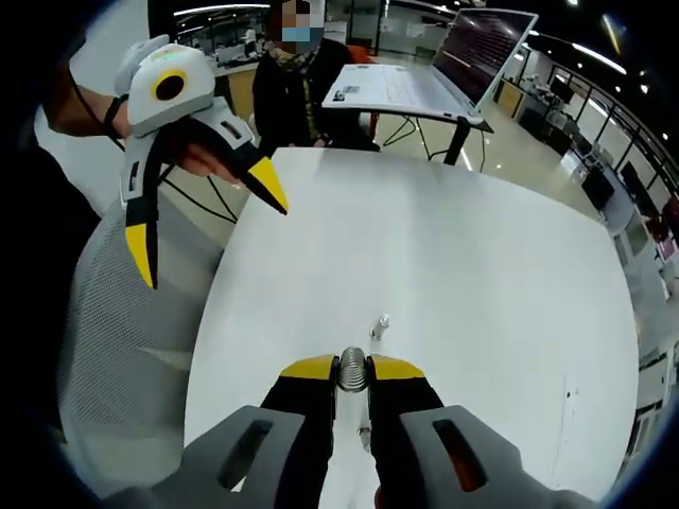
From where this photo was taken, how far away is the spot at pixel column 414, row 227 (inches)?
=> The estimated depth of the spot at pixel column 414, row 227 from the camera is 13 inches.
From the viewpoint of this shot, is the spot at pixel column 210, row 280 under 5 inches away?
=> Nope
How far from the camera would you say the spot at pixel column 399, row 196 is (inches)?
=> Seen from the camera, the spot at pixel column 399, row 196 lies at a depth of 14 inches.
